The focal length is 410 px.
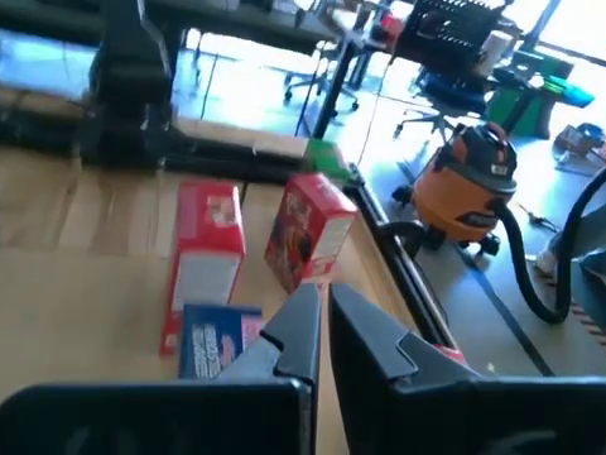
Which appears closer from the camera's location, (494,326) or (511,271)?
(494,326)

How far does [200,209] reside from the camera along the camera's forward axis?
0.273 m

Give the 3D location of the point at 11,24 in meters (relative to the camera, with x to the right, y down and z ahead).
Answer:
(-0.547, -0.381, 0.744)

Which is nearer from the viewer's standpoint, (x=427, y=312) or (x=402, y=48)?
(x=427, y=312)

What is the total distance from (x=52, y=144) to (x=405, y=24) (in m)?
2.046

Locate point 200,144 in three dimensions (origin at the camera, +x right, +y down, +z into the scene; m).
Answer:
(-0.164, -0.131, 0.646)

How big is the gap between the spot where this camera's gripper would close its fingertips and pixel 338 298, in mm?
18

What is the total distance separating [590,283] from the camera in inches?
98.59

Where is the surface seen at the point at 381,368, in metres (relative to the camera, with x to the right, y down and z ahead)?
(0.012, 0.021, 0.062)

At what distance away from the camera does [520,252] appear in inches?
87.96

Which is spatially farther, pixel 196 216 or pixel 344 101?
pixel 344 101

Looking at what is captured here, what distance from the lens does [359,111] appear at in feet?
12.336

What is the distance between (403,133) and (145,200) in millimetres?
3486

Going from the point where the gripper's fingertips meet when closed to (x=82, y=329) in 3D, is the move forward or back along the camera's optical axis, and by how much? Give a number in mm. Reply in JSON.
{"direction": "forward", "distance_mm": 203}

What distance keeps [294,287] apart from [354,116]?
3379mm

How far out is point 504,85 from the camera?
8.474 ft

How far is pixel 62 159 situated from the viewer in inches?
21.02

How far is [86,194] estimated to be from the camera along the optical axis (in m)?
0.499

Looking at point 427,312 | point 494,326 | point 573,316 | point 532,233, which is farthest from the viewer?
point 532,233

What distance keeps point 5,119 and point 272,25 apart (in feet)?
1.881

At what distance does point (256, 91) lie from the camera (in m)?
3.319

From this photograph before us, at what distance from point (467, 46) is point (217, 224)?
8.129ft

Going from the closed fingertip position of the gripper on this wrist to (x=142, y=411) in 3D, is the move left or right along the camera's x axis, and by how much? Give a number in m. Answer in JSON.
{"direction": "left", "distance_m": 0.020}

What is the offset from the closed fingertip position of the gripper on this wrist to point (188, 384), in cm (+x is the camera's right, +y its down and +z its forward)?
(-1.7, -0.5, -7.3)

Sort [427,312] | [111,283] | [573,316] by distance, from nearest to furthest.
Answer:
[111,283], [427,312], [573,316]

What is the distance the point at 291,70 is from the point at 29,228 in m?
3.415

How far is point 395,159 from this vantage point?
3221 millimetres
